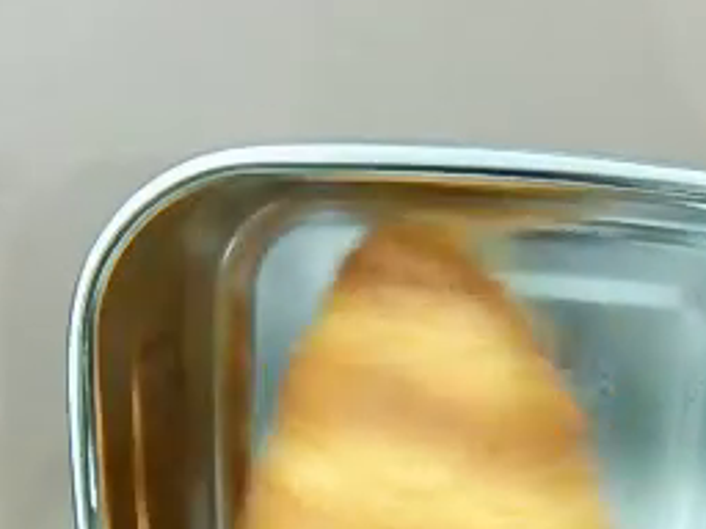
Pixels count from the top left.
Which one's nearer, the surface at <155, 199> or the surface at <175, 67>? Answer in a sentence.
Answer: Comparing the surface at <155, 199> and the surface at <175, 67>, the smaller distance from the camera belongs to the surface at <155, 199>.
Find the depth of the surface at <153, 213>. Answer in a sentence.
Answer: From where the picture was taken, the surface at <153, 213> is about 0.14 m away.
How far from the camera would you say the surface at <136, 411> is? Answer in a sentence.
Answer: The surface at <136, 411> lies at roughly 0.16 m from the camera.
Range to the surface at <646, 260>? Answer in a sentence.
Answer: The camera is separated from the surface at <646, 260> by 0.18 m.
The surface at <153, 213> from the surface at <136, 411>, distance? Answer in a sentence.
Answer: The direct distance between the surface at <153, 213> and the surface at <136, 411> works out to 0.04 m.
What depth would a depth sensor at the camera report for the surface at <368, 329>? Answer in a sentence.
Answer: The depth of the surface at <368, 329> is 0.16 m.
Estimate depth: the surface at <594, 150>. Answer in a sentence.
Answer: From where the picture was taken, the surface at <594, 150> is about 0.18 m away.
